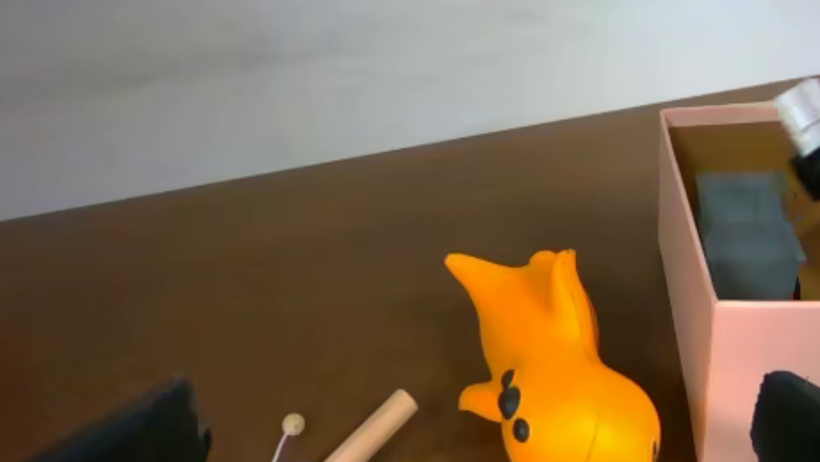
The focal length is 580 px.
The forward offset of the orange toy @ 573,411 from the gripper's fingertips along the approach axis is 9.5 cm.
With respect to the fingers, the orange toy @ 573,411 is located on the right.
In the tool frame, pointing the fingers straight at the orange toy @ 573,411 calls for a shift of 3.5 cm right and 9.9 cm down.
